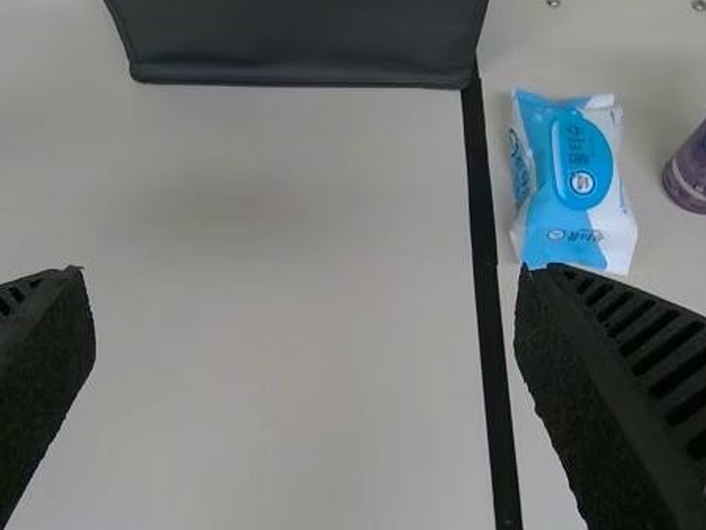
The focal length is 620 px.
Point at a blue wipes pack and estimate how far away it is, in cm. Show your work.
Location: (576, 219)
Opposite edges: (515, 183), (621, 181)
Apparent span = √((621 - 515)² + (183 - 181)²) = 106 px
Physical span ≈ 7.6 cm
Depth = focal length · physical span / apparent span = 620 · 7.6 / 106 = 44.5 cm
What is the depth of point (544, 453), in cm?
41.6
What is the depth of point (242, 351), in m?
0.441
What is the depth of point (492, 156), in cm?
51.6
